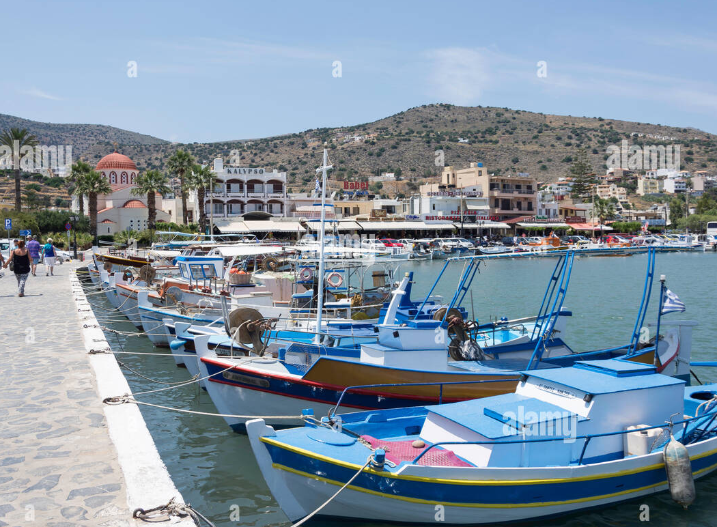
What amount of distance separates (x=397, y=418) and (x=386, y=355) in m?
2.51

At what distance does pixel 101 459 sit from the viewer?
7046 millimetres

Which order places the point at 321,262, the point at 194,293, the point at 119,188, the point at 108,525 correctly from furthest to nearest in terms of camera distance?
the point at 119,188, the point at 194,293, the point at 321,262, the point at 108,525

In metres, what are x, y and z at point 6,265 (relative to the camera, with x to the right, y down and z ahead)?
(-20.27, 0.14, 35.86)

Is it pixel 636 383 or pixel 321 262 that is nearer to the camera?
pixel 636 383

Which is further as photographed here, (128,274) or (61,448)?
(128,274)

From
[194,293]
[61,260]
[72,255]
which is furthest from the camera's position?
[72,255]

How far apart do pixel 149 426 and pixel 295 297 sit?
26.9 feet

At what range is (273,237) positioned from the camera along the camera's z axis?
77.1 metres

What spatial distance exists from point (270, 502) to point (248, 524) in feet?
2.50

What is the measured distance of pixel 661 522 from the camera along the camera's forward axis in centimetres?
917

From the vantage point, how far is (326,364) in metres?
12.1

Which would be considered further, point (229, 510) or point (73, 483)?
point (229, 510)

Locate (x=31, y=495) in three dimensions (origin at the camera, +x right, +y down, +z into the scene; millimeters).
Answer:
(-3221, 2284, 6093)

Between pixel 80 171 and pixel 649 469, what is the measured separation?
215ft

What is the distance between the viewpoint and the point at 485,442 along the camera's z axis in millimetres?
7897

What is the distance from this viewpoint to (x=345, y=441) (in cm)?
832

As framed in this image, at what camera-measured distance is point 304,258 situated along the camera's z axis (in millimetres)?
22148

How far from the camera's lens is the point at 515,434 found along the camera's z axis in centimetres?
836

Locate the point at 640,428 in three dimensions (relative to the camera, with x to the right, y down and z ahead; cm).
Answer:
(391, 230, 890)

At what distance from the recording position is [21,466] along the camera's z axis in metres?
6.82

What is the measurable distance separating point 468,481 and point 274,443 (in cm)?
246

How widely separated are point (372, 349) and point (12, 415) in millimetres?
6476
